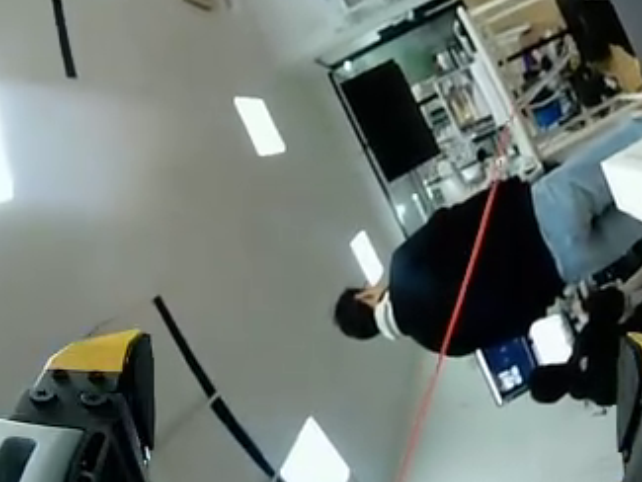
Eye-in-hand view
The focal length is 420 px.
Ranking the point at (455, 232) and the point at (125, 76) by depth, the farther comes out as the point at (125, 76).
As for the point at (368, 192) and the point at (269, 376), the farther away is the point at (368, 192).
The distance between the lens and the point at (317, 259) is 3.9m.
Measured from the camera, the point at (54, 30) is 1.8m away.
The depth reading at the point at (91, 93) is 2.0m.
